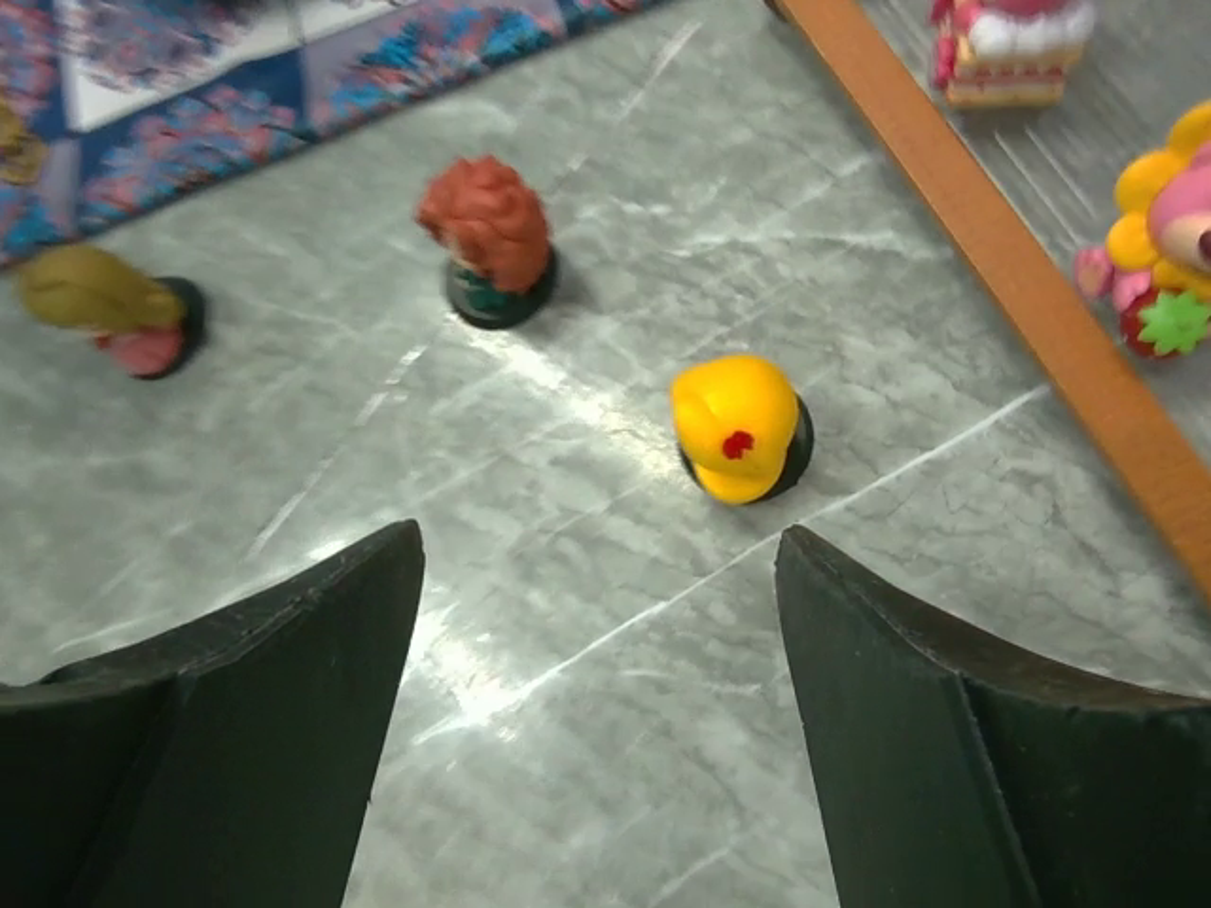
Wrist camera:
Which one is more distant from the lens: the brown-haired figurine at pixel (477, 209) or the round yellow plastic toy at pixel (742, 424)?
The brown-haired figurine

